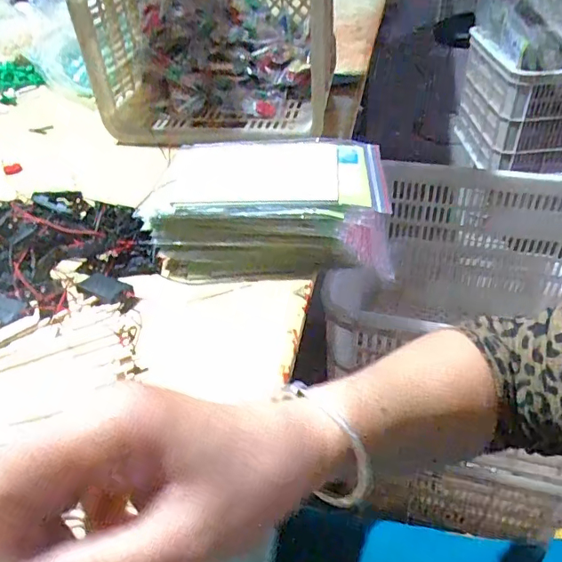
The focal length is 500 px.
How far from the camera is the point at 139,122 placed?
0.879m

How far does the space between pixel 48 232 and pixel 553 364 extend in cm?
55.0

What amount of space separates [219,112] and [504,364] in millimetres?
683

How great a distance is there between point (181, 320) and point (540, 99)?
121.2cm

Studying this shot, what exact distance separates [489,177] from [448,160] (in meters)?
1.636

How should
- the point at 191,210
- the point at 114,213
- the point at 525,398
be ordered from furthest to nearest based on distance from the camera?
the point at 114,213, the point at 191,210, the point at 525,398

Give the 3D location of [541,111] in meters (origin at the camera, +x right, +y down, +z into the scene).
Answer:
(0.686, -0.445, 1.318)

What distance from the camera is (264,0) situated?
2.943ft

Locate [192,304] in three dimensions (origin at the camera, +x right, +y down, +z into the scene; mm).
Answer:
(-95, 25, 539)

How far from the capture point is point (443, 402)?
288mm

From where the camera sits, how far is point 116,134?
845 millimetres

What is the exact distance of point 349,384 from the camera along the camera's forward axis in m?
0.257

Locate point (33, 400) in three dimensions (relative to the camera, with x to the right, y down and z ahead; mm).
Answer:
(-216, 105, 438)

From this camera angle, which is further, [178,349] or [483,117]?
[483,117]

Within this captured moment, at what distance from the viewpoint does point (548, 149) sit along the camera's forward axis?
138.9cm

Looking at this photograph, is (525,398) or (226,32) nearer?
(525,398)

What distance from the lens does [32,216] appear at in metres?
0.613

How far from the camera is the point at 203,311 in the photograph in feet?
1.734

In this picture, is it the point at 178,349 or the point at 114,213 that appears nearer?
the point at 178,349

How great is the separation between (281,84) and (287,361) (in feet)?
1.899

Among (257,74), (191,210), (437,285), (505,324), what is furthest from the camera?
(437,285)

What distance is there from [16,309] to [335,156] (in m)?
0.407

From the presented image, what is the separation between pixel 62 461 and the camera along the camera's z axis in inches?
6.24
